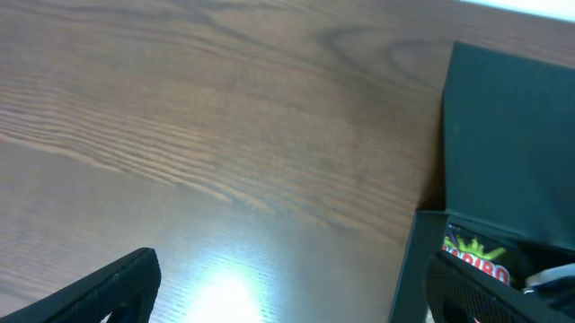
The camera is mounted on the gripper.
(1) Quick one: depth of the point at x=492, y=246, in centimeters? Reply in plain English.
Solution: I'd say 35.4 cm.
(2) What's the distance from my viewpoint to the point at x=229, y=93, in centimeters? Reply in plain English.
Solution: Approximately 40.9 cm.
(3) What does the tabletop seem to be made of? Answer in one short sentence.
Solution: It seems to be made of wood.
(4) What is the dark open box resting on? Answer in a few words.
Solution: On the table
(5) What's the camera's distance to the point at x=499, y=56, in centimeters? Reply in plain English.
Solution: Looks like 39.6 cm.
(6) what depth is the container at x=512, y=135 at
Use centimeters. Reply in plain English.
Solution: Around 35.9 cm.
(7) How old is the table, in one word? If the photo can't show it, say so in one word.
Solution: Unknown
